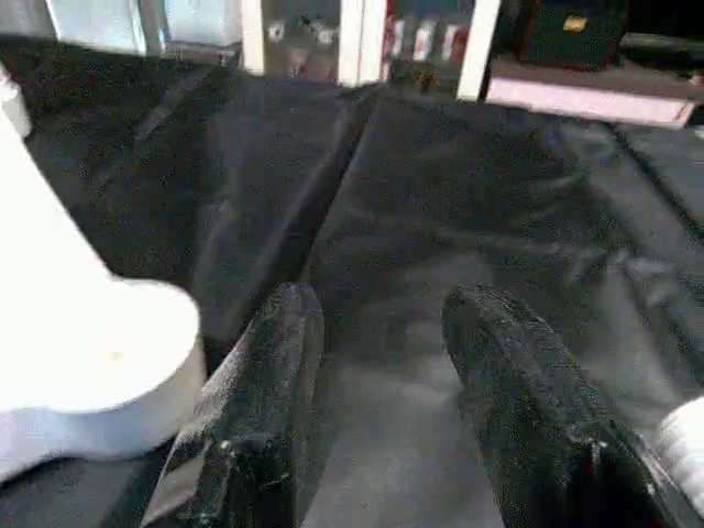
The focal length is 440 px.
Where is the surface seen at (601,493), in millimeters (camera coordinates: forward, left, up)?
(63, -37, -34)

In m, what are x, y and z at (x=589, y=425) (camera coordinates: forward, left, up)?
(0.066, -0.037, -0.025)

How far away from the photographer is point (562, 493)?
6.6cm

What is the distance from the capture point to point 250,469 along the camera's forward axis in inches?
2.58

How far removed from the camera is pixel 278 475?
0.069 m

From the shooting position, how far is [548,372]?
7.4 centimetres

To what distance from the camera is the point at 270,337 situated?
89mm

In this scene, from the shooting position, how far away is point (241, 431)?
2.68 inches

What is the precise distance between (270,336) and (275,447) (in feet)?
0.084

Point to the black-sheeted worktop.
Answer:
(463, 186)

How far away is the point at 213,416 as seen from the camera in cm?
7.1

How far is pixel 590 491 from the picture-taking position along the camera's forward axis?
0.064 metres
